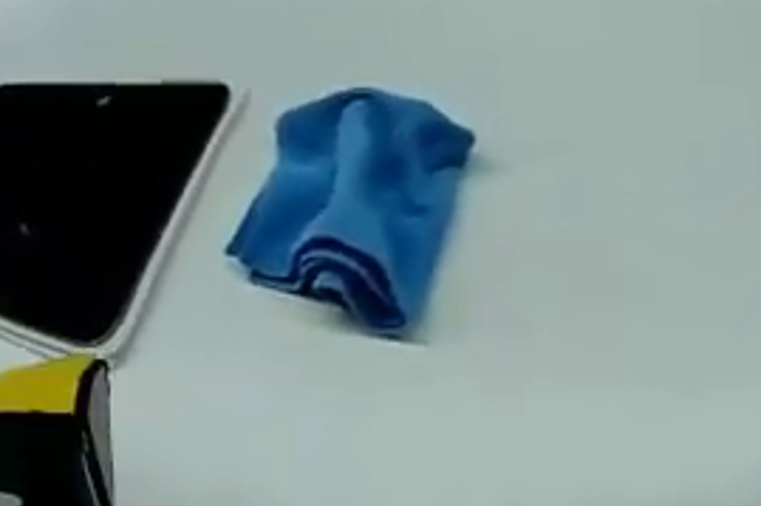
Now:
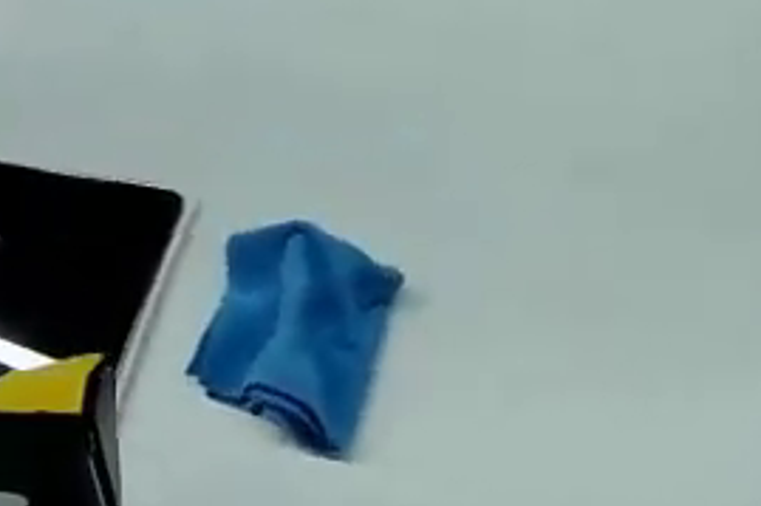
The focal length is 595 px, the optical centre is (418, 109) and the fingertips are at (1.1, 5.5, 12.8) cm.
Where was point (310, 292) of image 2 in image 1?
[371, 153]
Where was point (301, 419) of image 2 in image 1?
[365, 283]
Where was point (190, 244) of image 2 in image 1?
[236, 131]
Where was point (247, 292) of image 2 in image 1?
[299, 163]
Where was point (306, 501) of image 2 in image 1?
[360, 398]
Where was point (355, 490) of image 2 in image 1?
[417, 381]
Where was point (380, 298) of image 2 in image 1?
[450, 158]
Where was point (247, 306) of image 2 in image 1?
[299, 176]
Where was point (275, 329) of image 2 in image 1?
[331, 195]
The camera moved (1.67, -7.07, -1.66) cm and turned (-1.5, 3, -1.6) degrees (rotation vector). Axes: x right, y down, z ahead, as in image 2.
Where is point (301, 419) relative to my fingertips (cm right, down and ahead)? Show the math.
Match in image 1: (365, 283)
Lens distortion: too large to triangulate
Estimated depth ≈ 20.9 cm
Right of the camera ≈ -4.6 cm
Down from the camera ≈ 12.3 cm
Offset = (right, down, depth) − fingertips = (-4.6, 12.3, 20.9) − (1.1, 5.5, 12.8) = (-5.7, 6.8, 8.1) cm
Would closing now pinch that exact spot? no
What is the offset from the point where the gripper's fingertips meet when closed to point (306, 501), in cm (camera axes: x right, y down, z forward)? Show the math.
Match in image 1: (360, 398)
Lens distortion: too large to triangulate
Estimated depth ≈ 20.0 cm
Right of the camera ≈ -4.5 cm
Down from the camera ≈ 15.9 cm
Offset = (right, down, depth) − fingertips = (-4.5, 15.9, 20.0) − (1.1, 5.5, 12.8) = (-5.6, 10.4, 7.2) cm
Would closing now pinch that exact spot? no
